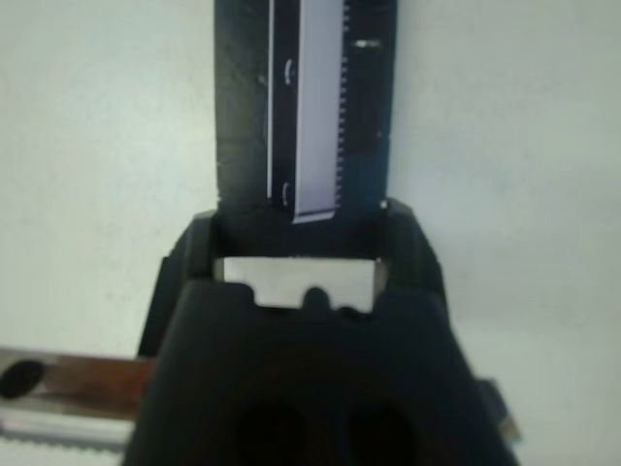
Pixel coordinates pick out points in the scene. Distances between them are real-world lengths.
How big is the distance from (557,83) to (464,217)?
0.063 meters

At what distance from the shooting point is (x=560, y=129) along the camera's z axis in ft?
0.365

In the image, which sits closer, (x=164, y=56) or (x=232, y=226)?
(x=232, y=226)

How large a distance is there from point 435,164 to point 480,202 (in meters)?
0.024

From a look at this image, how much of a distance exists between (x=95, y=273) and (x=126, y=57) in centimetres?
9.5

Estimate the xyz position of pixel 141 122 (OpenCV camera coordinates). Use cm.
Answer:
(-6.5, -4.7, 12.2)

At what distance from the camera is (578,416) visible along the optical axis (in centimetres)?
12.3

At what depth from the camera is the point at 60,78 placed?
4.86 inches

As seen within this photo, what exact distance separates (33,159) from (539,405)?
9.98 inches

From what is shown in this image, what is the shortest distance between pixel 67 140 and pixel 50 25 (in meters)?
0.051

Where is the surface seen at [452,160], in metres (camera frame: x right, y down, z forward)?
(0.064, -0.030, 0.115)

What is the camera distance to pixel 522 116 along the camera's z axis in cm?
11.2

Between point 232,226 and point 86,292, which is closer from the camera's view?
point 232,226

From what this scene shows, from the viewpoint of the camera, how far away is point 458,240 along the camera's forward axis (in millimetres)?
118

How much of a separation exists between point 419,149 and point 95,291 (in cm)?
15.6

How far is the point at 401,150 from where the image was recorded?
116mm

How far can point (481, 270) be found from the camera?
119 millimetres

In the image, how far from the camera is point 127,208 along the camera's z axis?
127 millimetres

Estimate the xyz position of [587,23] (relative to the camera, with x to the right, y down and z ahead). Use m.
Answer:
(0.117, -0.084, 0.106)

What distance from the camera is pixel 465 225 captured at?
0.117 m
